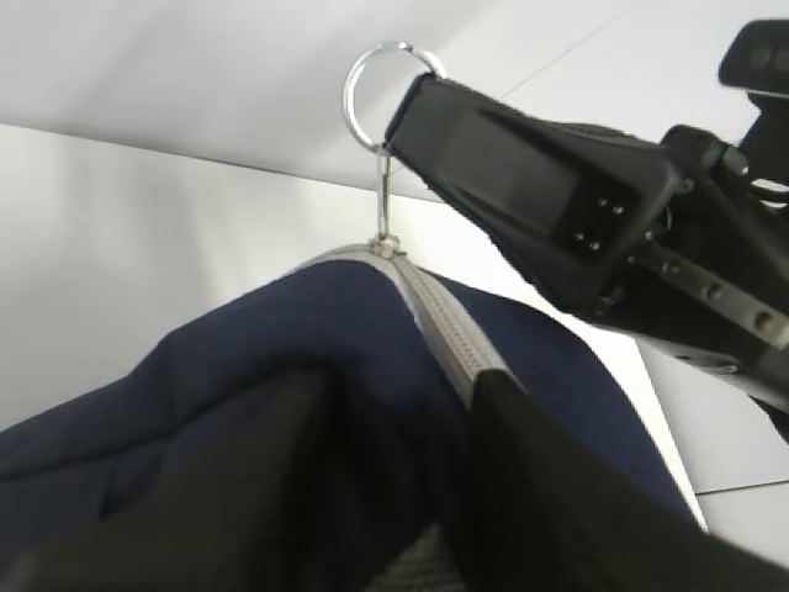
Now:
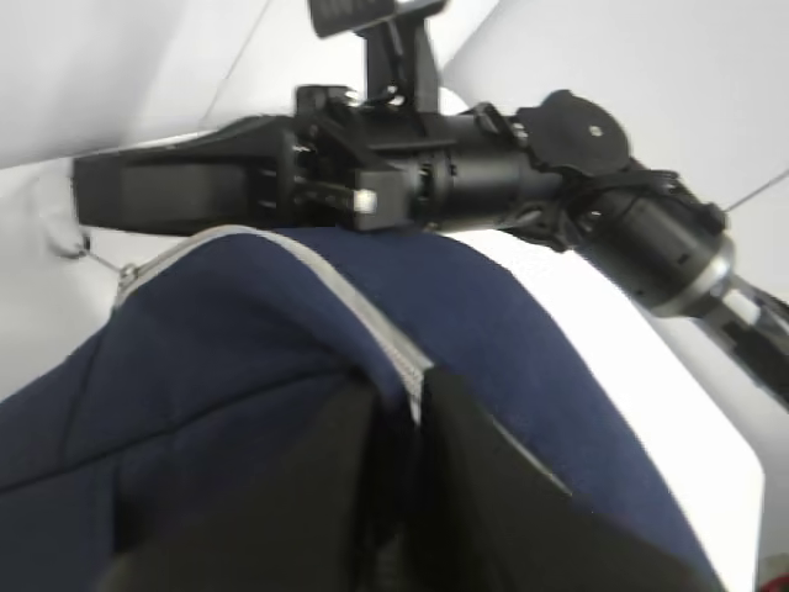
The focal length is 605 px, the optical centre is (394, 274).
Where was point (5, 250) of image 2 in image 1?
[179, 218]
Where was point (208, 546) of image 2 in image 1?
on the gripper
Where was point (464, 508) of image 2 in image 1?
on the gripper
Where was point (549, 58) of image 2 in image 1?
hidden
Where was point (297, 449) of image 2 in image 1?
on the gripper
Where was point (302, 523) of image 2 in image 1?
on the gripper
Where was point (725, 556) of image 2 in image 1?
out of view
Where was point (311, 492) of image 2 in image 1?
on the gripper
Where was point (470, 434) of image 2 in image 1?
on the gripper
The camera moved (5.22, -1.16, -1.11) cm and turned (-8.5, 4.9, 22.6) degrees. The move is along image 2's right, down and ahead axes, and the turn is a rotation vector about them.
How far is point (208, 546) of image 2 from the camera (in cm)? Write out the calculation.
In image 1: it moves with the camera, so can't triangulate
Depth by eye ≈ 6.0 cm
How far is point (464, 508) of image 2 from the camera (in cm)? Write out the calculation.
In image 1: it moves with the camera, so can't triangulate
Depth by eye ≈ 7.2 cm
